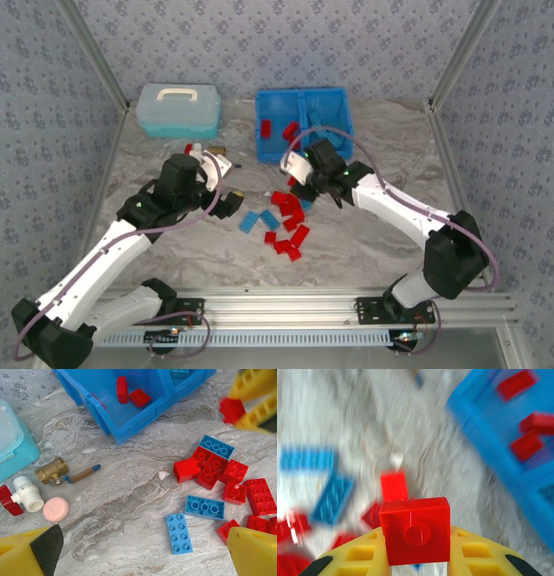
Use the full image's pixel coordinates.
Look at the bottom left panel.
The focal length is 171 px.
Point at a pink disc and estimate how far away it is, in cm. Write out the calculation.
Location: (55, 509)
Endpoints: (47, 501), (64, 518)
Apparent size = sqrt((64 - 47)**2 + (518 - 501)**2) = 24 px
Real size ~ 4.8 cm
Distance = focal length * real size / apparent size = 171 * 4.8 / 24 = 34.2 cm
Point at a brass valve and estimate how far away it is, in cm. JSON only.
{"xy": [52, 471], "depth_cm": 34.4}
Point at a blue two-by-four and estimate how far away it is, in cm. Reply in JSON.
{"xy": [216, 447], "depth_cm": 33.8}
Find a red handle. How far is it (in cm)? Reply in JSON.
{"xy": [11, 502], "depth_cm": 31.6}
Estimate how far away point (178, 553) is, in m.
0.27
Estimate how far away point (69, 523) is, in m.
0.33
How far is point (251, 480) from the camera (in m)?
0.30
